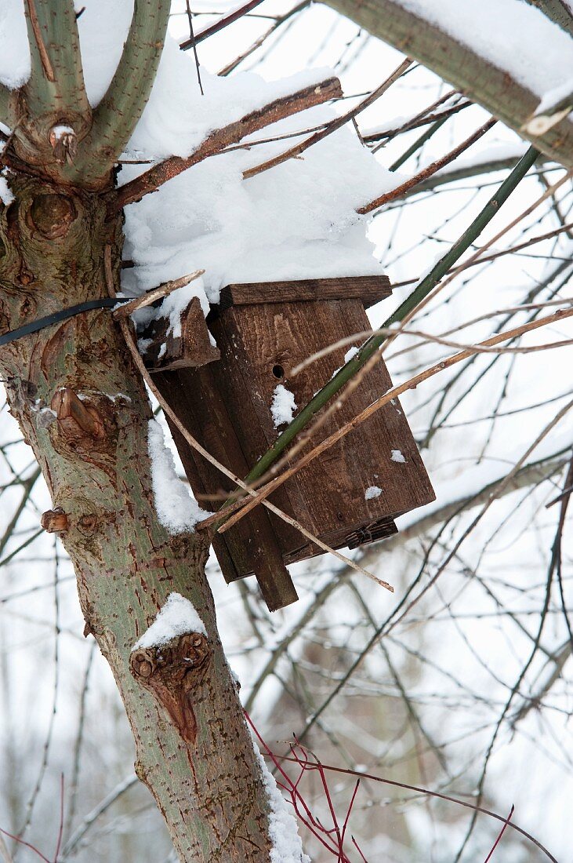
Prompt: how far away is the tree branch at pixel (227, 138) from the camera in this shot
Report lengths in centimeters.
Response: 94.2 centimeters

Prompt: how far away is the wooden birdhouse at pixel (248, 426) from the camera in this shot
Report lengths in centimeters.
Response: 110.9 centimeters

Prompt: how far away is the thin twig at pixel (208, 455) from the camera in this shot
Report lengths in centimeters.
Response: 92.1 centimeters

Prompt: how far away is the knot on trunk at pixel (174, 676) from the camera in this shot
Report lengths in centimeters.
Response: 93.5 centimeters

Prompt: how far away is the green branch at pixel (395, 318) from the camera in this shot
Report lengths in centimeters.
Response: 93.5 centimeters

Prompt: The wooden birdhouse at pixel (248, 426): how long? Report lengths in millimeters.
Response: 337 millimeters

